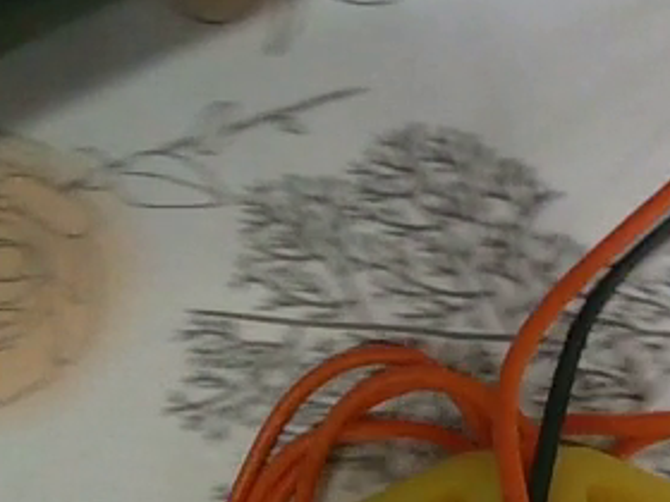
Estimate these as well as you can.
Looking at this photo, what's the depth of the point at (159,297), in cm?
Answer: 10.5 cm
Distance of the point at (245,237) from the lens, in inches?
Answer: 4.1 in
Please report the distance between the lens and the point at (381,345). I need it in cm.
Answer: 10.1 cm
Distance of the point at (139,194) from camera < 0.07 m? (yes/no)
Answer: no
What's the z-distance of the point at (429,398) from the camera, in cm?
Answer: 10.0 cm
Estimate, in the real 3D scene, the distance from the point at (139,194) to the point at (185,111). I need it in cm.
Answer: 1.0 cm
